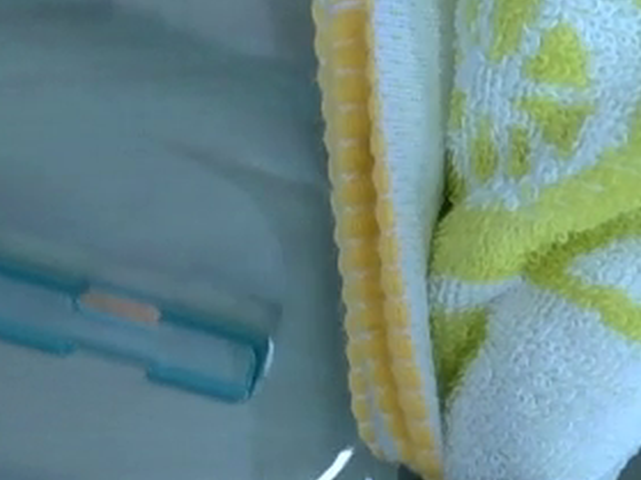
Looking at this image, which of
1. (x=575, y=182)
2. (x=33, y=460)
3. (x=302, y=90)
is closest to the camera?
(x=575, y=182)

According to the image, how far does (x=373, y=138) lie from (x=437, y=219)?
1.3cm

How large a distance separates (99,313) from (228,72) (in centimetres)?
5.0

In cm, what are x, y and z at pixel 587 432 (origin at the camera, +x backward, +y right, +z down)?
(-10.7, 3.3, 2.4)

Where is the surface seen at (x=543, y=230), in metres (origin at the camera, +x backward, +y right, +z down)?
(-0.106, 0.026, -0.001)

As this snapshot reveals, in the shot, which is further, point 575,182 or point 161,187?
point 161,187

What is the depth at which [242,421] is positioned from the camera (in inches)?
6.92

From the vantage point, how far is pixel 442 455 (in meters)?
0.113

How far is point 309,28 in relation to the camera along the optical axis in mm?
159

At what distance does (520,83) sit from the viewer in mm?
107

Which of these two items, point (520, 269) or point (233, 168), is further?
point (233, 168)

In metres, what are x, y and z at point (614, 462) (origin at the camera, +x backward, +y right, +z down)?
(-0.111, 0.038, 0.029)

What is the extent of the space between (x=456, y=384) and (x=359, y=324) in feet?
0.053

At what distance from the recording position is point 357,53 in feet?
0.397

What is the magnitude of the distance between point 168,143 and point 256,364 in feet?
0.139

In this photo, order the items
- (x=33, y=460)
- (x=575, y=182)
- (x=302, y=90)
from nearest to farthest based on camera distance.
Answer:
(x=575, y=182) → (x=302, y=90) → (x=33, y=460)

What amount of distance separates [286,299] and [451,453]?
6.3cm

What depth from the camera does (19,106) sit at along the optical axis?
0.550ft

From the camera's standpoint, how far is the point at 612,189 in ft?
0.334

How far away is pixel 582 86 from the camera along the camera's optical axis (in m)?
0.103

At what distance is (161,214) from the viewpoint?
169 mm

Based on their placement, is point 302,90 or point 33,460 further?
point 33,460
